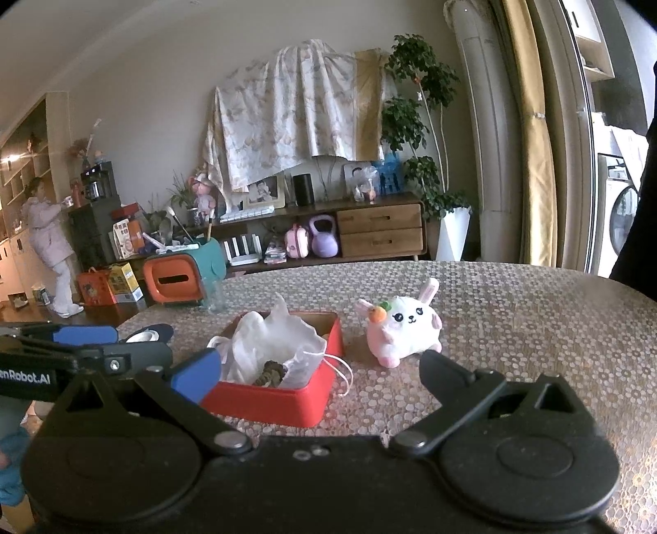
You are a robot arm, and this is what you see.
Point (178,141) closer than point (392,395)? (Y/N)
N.
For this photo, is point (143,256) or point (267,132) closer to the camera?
Point (267,132).
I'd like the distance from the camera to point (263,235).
2.15 m.
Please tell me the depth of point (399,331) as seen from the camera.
0.41 m.
